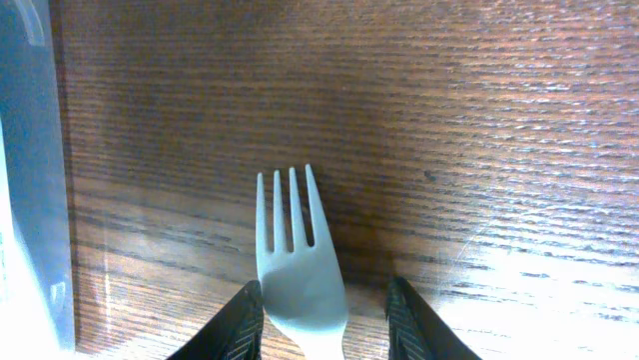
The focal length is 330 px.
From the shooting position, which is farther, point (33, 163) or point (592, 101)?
point (33, 163)

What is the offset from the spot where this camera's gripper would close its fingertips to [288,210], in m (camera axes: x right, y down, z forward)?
(-0.009, -0.025, 0.005)

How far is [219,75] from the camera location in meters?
0.10

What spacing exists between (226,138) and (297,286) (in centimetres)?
5.1

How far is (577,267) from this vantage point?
85 millimetres

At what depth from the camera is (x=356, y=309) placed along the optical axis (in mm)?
102

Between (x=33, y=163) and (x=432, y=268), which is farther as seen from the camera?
(x=33, y=163)

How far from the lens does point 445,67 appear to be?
0.279 feet

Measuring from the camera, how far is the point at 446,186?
90 mm

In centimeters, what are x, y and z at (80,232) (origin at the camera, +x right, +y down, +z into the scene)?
(-9.2, 2.1, 12.5)

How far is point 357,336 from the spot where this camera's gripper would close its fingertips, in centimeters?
2.2

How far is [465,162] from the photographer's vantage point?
0.287ft

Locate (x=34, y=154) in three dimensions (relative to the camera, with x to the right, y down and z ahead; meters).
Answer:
(-0.103, -0.009, 0.117)

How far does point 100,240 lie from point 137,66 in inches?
2.64

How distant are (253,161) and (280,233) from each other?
0.079 ft

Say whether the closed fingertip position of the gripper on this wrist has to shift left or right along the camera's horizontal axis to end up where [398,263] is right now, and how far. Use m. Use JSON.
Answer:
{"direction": "right", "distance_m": 0.025}

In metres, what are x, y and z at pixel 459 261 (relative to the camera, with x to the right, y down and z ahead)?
(0.041, 0.024, 0.092)

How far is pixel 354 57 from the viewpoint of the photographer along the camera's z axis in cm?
9.0

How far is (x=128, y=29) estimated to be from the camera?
106 millimetres

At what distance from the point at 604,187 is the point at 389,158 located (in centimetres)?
5.3

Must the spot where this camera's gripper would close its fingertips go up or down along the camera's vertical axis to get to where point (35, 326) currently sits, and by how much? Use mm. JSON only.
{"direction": "down", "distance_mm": 23}

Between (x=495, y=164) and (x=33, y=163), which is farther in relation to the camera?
(x=33, y=163)

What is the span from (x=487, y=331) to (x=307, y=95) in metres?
0.09

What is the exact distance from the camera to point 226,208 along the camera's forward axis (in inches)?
4.23
